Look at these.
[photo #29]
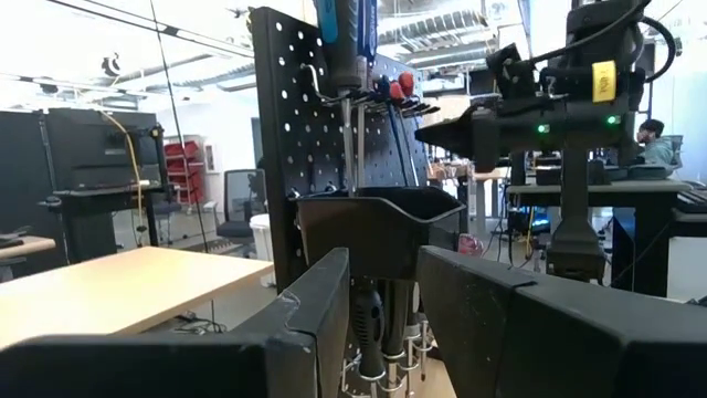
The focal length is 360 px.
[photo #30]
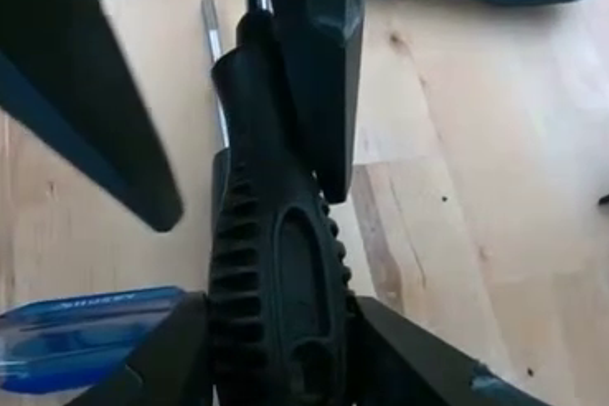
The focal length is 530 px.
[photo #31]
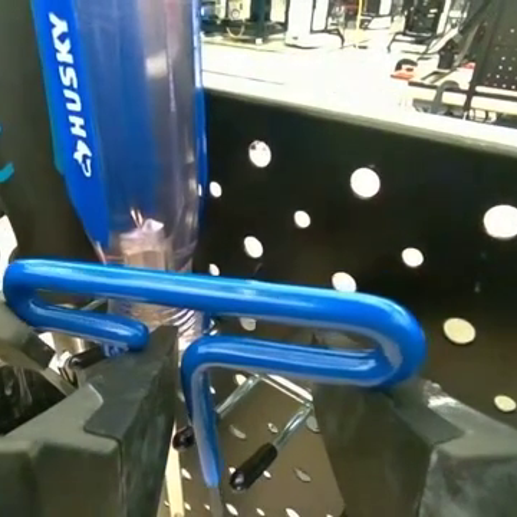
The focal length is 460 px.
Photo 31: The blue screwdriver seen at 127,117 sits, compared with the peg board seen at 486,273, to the left in the photo.
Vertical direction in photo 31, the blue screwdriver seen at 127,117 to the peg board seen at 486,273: down.
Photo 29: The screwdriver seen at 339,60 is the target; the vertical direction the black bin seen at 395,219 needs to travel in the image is up.
